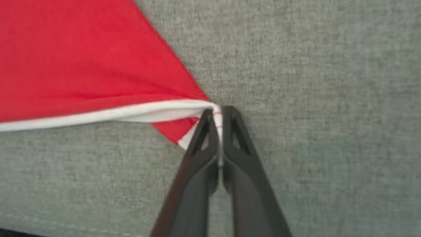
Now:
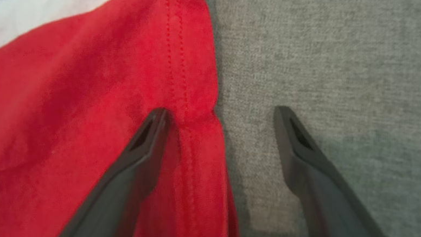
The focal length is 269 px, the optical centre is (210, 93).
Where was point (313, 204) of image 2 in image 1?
on the gripper
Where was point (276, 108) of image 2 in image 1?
moved
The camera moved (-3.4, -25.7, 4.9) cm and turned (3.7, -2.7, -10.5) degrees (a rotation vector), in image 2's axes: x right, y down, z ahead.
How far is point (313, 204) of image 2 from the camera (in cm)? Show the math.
In image 1: it moves with the camera, so can't triangulate
Depth ≈ 6.2 cm
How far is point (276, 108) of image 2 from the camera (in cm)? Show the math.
In image 1: it moved, so can't triangulate
Depth ≈ 8.3 cm
